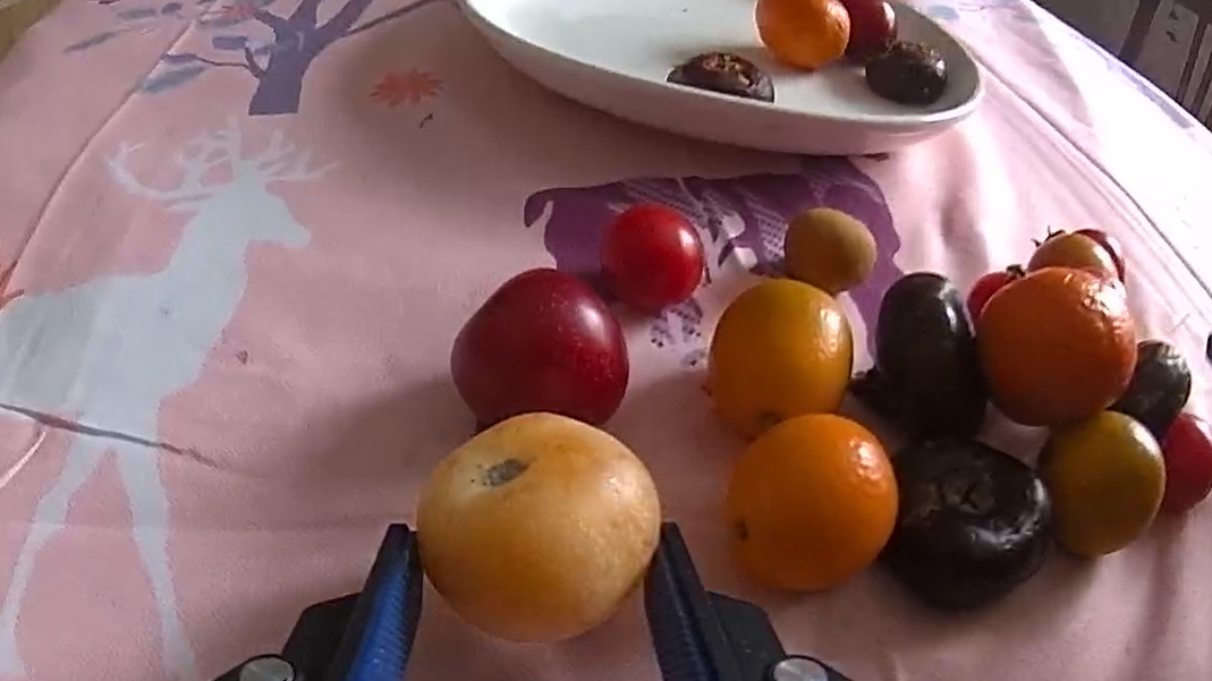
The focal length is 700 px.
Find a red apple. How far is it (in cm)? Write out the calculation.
Location: (542, 348)
Edge pixels: (453, 351), (626, 344)
Size in the image = sqrt((626 - 453)^2 + (351 - 344)^2) = 173 px
True size ≈ 3.8 cm
Depth = focal length * true size / size in the image = 700 * 3.8 / 173 = 15.4 cm
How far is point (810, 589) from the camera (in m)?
0.128
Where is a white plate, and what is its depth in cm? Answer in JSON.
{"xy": [599, 2], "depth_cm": 34.1}
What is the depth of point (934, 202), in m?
0.240
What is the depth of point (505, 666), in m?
0.129
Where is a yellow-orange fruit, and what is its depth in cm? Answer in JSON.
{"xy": [539, 526], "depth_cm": 10.4}
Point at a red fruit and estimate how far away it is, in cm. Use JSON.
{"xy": [871, 19], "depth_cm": 28.8}
